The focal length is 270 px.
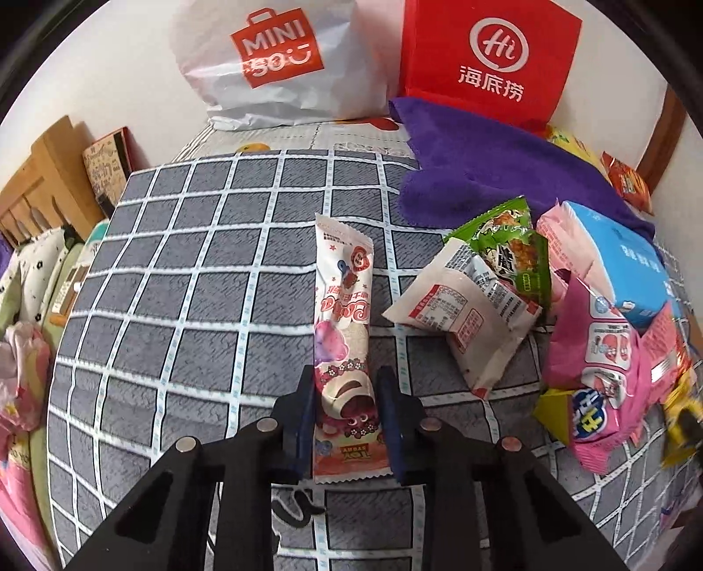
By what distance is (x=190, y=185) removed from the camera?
0.628ft

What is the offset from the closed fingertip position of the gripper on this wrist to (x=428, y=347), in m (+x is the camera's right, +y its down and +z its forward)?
(0.043, -0.012, 0.007)

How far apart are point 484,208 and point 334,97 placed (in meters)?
0.231

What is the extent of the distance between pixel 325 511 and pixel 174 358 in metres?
0.109

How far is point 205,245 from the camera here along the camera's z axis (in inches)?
6.59

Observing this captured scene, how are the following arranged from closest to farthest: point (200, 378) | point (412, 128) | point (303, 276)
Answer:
point (200, 378)
point (303, 276)
point (412, 128)

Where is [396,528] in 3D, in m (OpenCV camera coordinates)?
(0.021, 0.096, 0.086)

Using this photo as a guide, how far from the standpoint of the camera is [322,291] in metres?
0.122

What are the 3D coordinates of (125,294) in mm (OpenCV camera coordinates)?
(-155, -8, 141)

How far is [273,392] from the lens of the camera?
0.398 ft

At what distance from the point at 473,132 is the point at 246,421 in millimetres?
373

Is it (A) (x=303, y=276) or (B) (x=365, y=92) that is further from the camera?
(B) (x=365, y=92)

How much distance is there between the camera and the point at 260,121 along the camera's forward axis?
27.2cm

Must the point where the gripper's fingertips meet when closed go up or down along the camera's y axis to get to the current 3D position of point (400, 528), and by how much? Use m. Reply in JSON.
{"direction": "down", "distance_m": 0.061}

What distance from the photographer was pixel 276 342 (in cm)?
13.4

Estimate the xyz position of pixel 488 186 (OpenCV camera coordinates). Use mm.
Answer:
(96, -81, 153)

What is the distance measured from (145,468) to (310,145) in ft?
0.981

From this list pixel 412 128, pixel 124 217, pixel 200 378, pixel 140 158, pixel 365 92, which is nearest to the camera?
pixel 200 378

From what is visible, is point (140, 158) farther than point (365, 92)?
Yes

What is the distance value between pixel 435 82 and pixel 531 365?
344 millimetres

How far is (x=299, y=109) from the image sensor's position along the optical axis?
264 millimetres

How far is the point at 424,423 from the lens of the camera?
0.075 m

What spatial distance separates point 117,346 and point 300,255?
0.437 feet

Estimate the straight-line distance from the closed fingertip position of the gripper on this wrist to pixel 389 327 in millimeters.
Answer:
34

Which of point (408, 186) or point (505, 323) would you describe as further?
point (408, 186)

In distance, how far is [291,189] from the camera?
0.641 feet

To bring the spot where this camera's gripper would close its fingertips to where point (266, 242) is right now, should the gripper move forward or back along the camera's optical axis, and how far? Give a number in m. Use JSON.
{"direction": "forward", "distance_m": 0.039}
